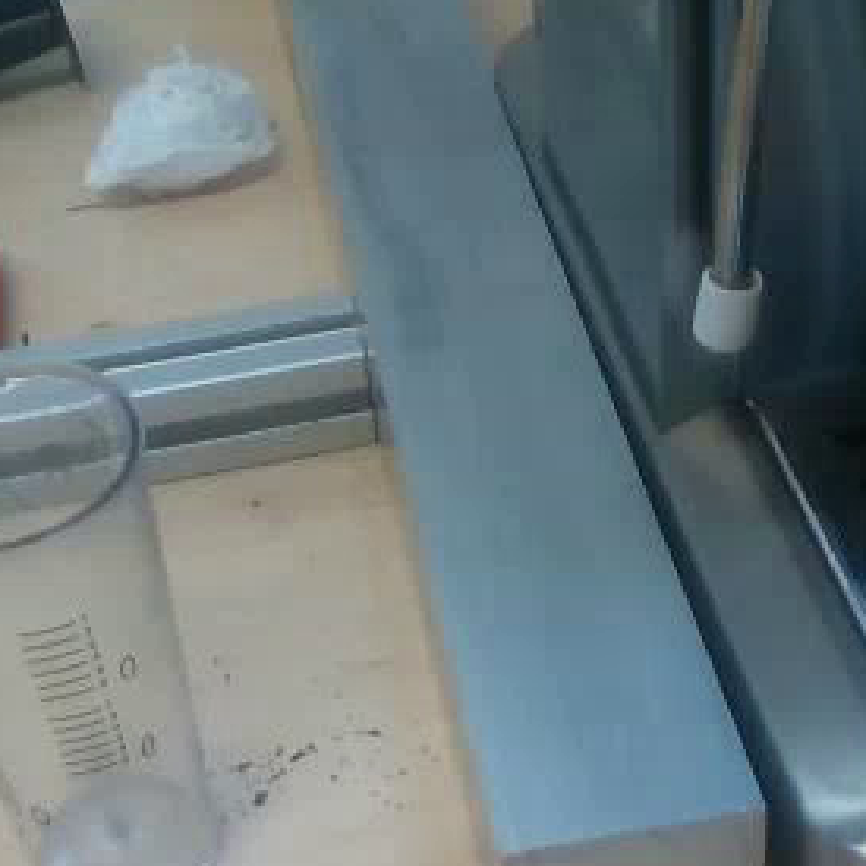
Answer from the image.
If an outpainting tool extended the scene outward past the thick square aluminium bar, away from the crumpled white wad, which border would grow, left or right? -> right
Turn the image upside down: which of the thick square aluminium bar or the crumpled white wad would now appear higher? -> the thick square aluminium bar
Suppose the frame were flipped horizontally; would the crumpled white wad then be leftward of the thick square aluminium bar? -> no
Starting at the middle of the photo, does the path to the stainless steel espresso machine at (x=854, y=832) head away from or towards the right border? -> towards
